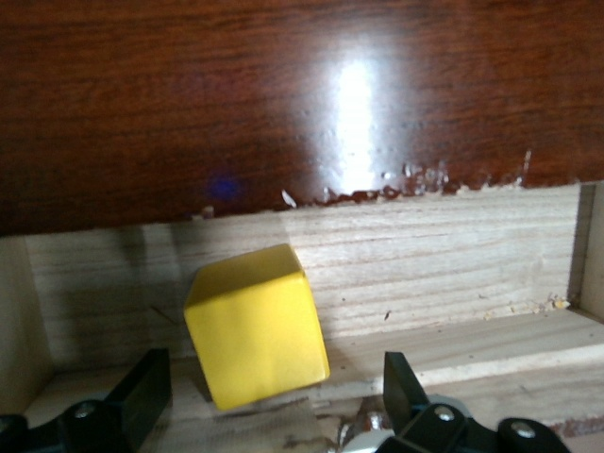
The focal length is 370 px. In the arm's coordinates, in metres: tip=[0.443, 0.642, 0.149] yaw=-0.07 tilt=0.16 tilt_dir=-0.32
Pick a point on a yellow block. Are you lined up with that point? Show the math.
Yellow block: at (254, 326)
Spot straight below the gripper: (280, 360)
Error right in the image ≈ -0.011 m
Error up in the image ≈ 0.026 m
Image right, in the arm's axes = (cos(yaw), sin(yaw)) = (cos(-0.07), sin(-0.07)) = (0.998, -0.070)
Image up, in the arm's axes = (-sin(yaw), cos(yaw)) = (0.070, 0.998)
Move = error right × image right + error up × image up = -0.011 × (0.998, -0.070) + 0.026 × (0.070, 0.998) = (-0.009, 0.027) m
New position = tip + move = (0.443, 0.642) + (-0.009, 0.027) = (0.434, 0.669) m
Distance to move = √((-0.009)² + 0.027²) = 0.028 m
Lined up (within 0.02 m)? 0.028 ≥ 0.02, so no
